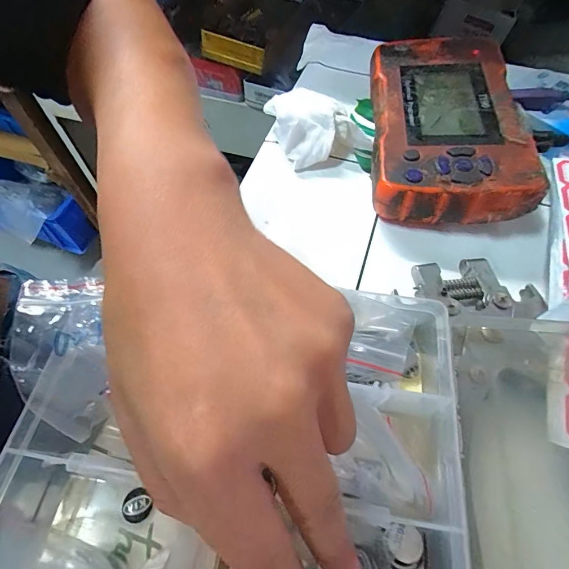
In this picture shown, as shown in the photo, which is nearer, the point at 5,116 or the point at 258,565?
the point at 258,565

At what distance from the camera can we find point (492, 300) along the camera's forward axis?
0.193 meters

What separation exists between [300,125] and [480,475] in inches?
9.23

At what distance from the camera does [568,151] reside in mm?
242

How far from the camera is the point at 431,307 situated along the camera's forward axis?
0.164 m

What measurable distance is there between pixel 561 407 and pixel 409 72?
242 mm

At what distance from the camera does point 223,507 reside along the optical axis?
0.277 feet

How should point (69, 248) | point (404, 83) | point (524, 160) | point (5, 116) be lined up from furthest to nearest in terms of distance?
point (69, 248), point (5, 116), point (404, 83), point (524, 160)

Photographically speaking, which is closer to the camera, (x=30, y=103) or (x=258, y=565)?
(x=258, y=565)

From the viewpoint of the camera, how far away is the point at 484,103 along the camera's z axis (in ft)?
0.783

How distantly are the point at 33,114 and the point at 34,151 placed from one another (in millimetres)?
139

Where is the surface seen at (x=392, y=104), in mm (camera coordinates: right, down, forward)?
(75, -126, 247)

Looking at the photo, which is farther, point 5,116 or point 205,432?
point 5,116

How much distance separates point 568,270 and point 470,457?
0.383ft

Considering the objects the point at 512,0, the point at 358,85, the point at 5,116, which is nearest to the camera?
the point at 358,85

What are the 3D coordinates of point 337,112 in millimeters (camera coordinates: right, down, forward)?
(38, -123, 252)

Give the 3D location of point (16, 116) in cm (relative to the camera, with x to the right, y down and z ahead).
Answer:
(-52.1, -32.7, 68.7)

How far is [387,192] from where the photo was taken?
21.6 cm

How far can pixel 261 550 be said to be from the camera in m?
0.091

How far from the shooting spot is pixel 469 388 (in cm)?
17.0

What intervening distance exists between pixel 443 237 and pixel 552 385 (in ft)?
0.348

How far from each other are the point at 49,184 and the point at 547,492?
1095 mm

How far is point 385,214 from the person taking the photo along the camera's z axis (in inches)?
9.19
